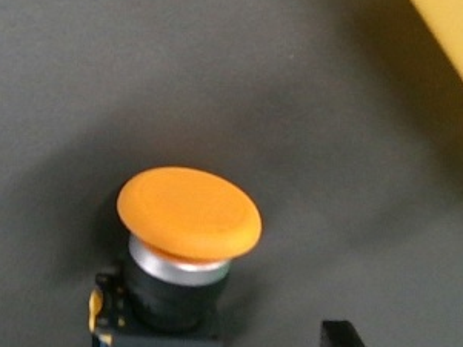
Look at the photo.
How broad is the orange-yellow button located at [188, 214]? Measure in centimeters. -> 4.0 cm
